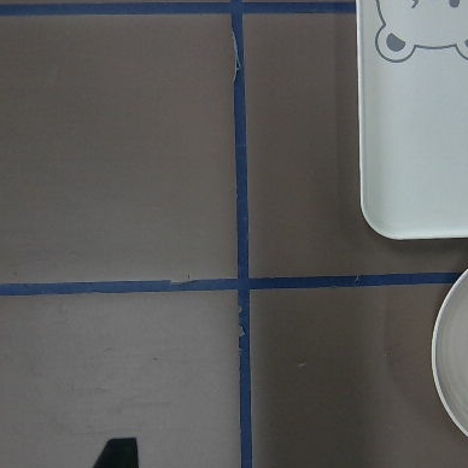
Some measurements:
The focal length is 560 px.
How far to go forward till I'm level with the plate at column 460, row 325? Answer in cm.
It's 33.8 centimetres.
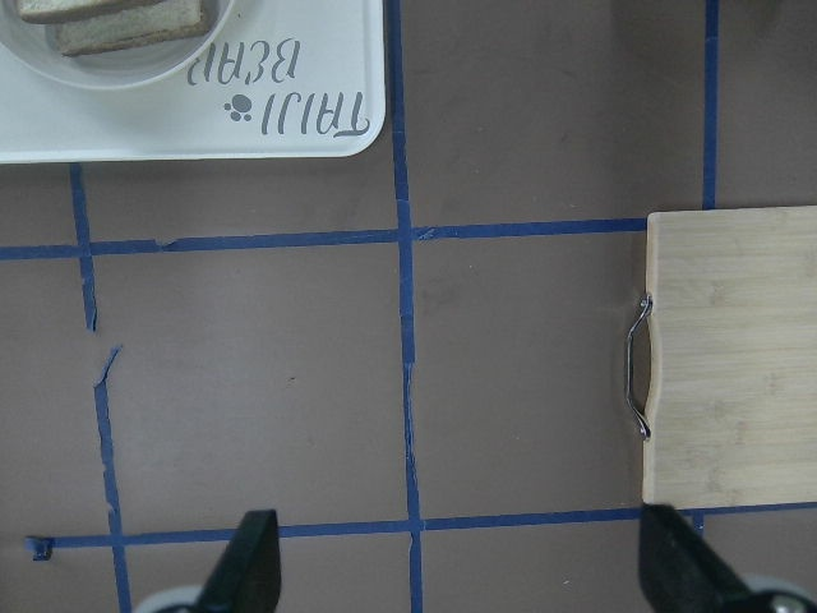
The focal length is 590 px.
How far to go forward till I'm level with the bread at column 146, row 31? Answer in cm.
It's 27.7 centimetres.
